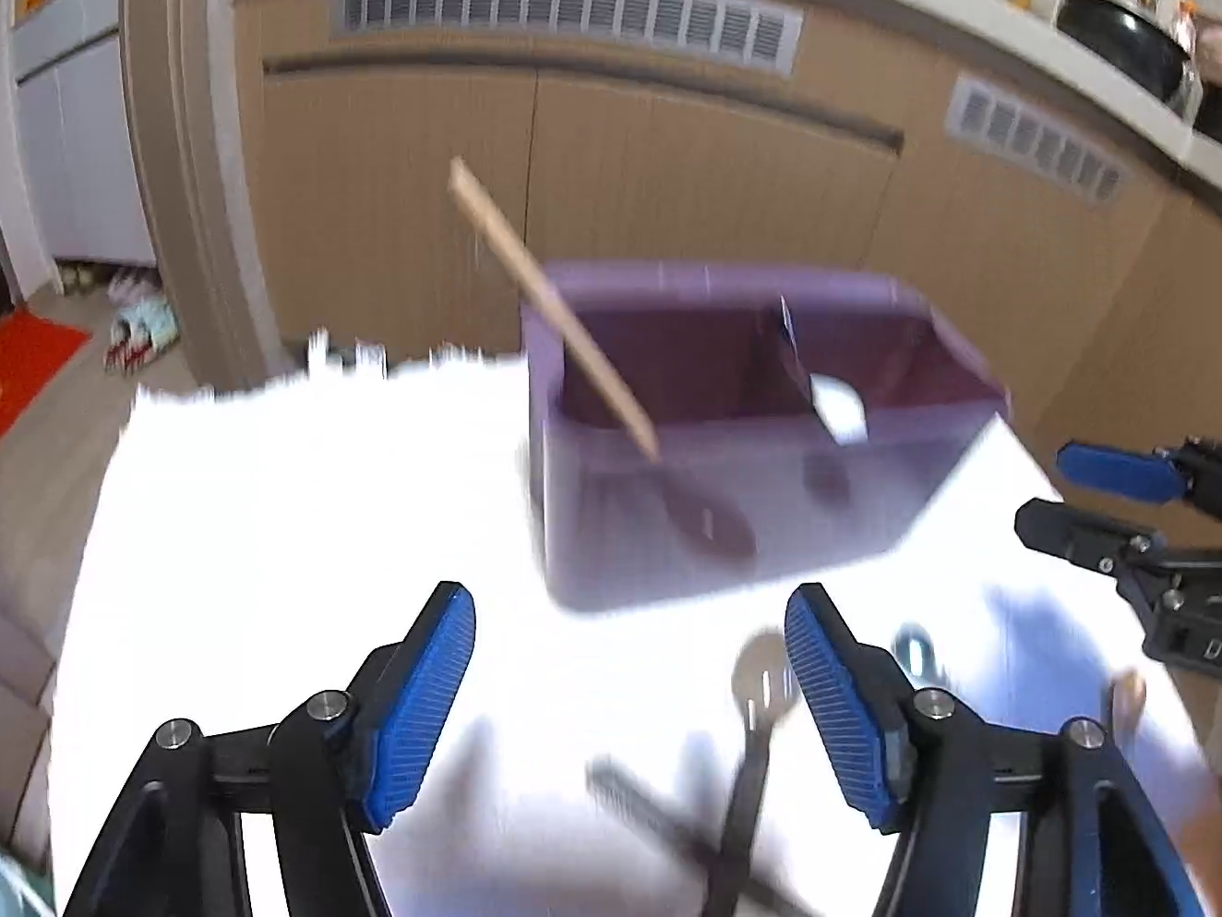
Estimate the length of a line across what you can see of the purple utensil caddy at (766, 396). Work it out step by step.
True span ≈ 13.1 cm
Opposite edges: (760, 267), (775, 576)
Span in pixels = √((775 − 760)² + (576 − 267)²) = 309 px
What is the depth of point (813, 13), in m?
0.472
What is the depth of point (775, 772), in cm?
18.4
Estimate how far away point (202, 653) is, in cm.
17.2
